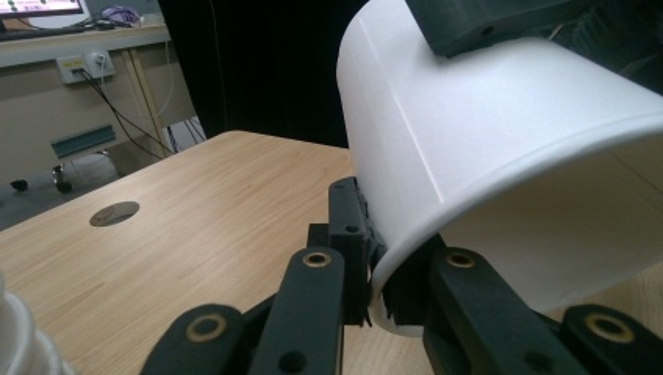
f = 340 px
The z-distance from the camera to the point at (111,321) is 24.2 centimeters.
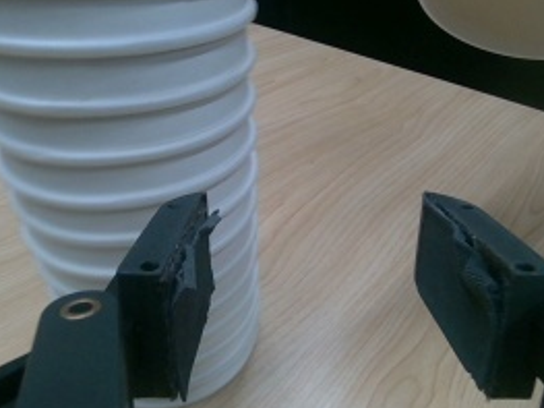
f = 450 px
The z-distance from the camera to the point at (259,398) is 19.9 centimeters.
